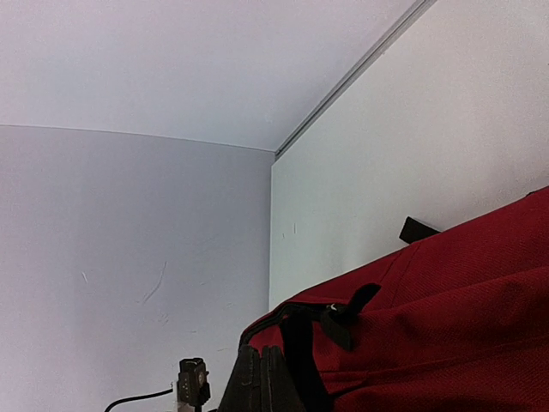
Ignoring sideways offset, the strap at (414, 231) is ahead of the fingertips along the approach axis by 16.9 cm.
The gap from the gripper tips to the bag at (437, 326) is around 6.9 cm.
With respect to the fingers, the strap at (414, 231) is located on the right.
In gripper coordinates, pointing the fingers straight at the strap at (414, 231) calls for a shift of 14.4 cm to the right and 5.4 cm down.
